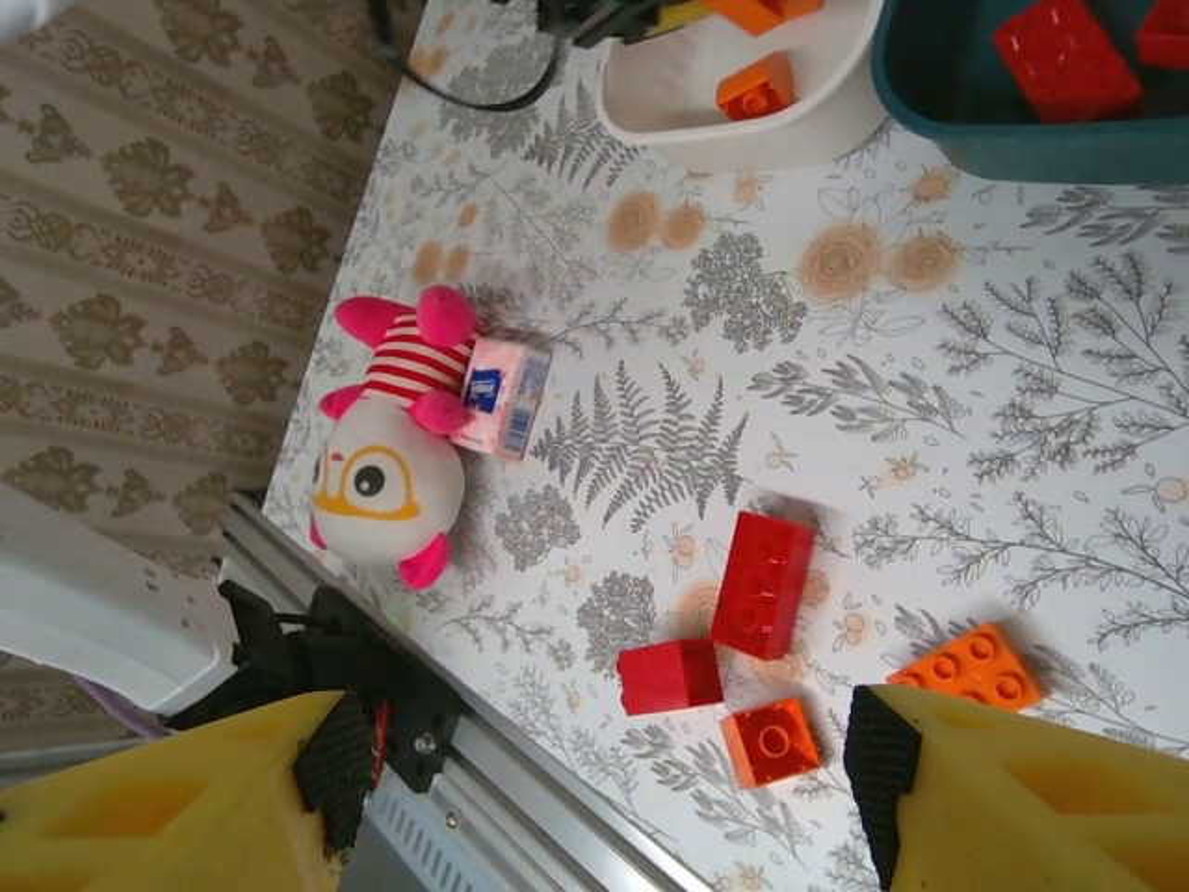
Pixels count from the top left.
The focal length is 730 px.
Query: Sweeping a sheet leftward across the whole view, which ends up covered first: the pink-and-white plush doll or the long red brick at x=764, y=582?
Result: The long red brick
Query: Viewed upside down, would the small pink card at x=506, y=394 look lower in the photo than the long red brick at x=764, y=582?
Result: Yes
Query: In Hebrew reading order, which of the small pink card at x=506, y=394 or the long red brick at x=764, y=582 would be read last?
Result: The small pink card
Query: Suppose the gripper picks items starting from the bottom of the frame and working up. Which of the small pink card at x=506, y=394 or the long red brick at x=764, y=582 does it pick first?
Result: The long red brick
